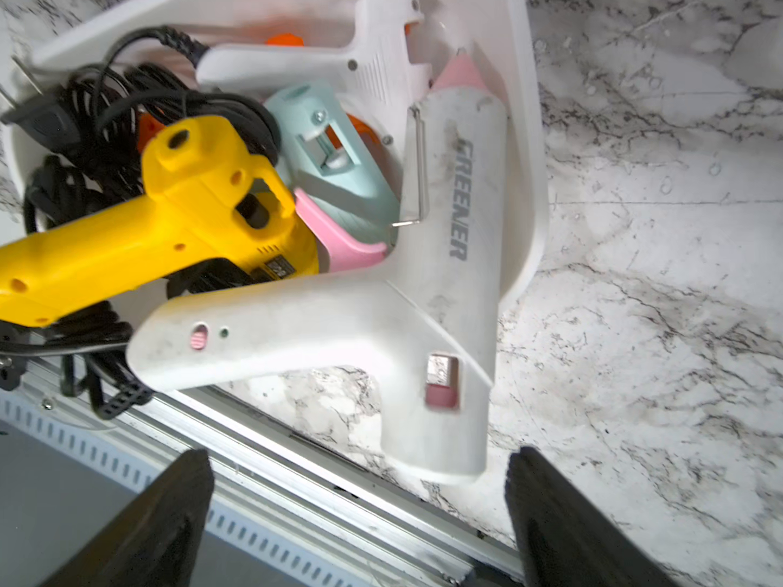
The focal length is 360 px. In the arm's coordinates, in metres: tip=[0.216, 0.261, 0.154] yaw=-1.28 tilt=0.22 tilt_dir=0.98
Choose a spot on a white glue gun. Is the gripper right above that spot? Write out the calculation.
White glue gun: at (402, 317)
Spot straight below the gripper: (374, 395)
Offset right in the picture ~ 0.009 m
Offset up in the picture ~ 0.026 m
Picture right, in the arm's axes = (cos(yaw), sin(yaw)) = (cos(-1.28), sin(-1.28)) = (0.287, -0.958)
Picture up, in the arm's axes = (-sin(yaw), cos(yaw)) = (0.958, 0.287)
Move = offset right * picture right + offset up * picture up = 0.009 * (0.287, -0.958) + 0.026 * (0.958, 0.287) = (0.027, -0.001) m
Target = tip + move = (0.216, 0.261) + (0.027, -0.001) = (0.243, 0.260) m
Length of the move = sqrt(0.027**2 + (-0.001)**2) = 0.027 m
Lined up (within 0.02 m)? 0.027 >= 0.02, so no
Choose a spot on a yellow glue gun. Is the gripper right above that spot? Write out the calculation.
Yellow glue gun: at (193, 219)
Spot straight below the gripper: (374, 395)
Offset right in the picture ~ -0.067 m
Offset up in the picture ~ 0.053 m
Picture right, in the arm's axes = (cos(yaw), sin(yaw)) = (cos(-1.28), sin(-1.28)) = (0.287, -0.958)
Picture up, in the arm's axes = (-sin(yaw), cos(yaw)) = (0.958, 0.287)
Move = offset right * picture right + offset up * picture up = -0.067 * (0.287, -0.958) + 0.053 * (0.958, 0.287) = (0.032, 0.079) m
Target = tip + move = (0.216, 0.261) + (0.032, 0.079) = (0.248, 0.340) m
Length of the move = sqrt(0.032**2 + 0.079**2) = 0.085 m
Lined up (within 0.02 m)? 0.085 >= 0.02, so no
